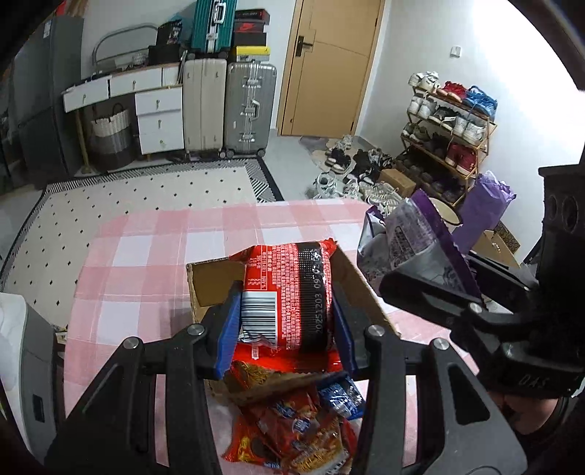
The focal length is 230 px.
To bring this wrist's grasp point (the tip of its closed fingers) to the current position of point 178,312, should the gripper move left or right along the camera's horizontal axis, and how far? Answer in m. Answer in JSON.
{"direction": "left", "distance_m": 0.202}

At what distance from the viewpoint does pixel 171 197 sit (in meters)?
1.550

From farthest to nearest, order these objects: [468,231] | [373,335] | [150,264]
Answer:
1. [468,231]
2. [150,264]
3. [373,335]

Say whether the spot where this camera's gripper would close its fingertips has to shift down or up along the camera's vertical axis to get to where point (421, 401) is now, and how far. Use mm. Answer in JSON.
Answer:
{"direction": "down", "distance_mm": 23}

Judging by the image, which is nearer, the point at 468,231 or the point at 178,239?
the point at 178,239

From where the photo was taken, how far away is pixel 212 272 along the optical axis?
327mm

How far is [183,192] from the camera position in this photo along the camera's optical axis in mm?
1611

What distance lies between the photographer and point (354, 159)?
229.9 cm

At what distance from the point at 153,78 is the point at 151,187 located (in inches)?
39.12

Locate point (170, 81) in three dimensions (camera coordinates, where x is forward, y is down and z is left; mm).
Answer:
(1431, -1306, 1010)

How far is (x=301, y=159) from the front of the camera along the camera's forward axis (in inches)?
88.94

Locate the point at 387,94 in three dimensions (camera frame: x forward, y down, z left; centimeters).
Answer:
(249.4, -192.4, -139.6)

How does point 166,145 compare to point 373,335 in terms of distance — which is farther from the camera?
point 166,145

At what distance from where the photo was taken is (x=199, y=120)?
1.772 m

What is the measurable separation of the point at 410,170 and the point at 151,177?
2.524 metres

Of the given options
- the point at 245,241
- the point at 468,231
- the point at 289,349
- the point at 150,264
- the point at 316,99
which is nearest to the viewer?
the point at 289,349

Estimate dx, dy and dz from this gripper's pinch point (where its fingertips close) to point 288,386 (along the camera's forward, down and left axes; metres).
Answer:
(0.103, 0.155, -0.002)

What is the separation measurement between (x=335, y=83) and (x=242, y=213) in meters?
2.877

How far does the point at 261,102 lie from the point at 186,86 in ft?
2.286

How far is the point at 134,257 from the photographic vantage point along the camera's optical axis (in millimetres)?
434

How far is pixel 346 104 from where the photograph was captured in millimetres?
2842

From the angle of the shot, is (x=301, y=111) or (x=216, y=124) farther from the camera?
(x=301, y=111)

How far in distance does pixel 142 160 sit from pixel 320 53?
2502 mm

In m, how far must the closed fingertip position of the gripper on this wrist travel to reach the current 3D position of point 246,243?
0.440

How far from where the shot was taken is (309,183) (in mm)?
1902

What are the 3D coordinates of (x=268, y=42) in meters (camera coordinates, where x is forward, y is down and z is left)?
(1.939, -2.220, 0.213)
